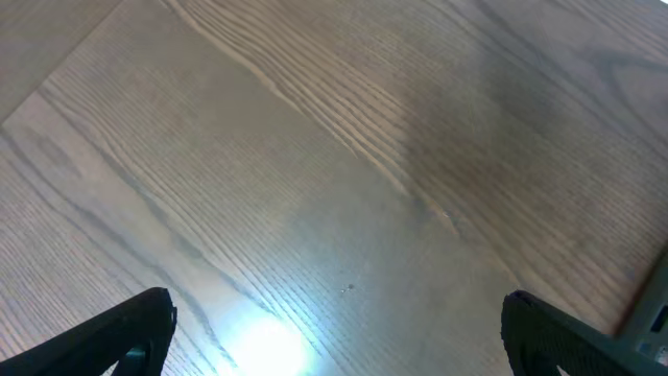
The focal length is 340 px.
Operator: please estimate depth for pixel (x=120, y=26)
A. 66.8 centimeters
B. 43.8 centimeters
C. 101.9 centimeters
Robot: B
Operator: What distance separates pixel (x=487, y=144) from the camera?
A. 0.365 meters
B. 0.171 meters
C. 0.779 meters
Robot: A
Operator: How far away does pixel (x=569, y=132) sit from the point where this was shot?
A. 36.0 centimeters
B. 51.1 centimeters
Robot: A
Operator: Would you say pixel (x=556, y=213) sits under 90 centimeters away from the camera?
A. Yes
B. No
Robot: A
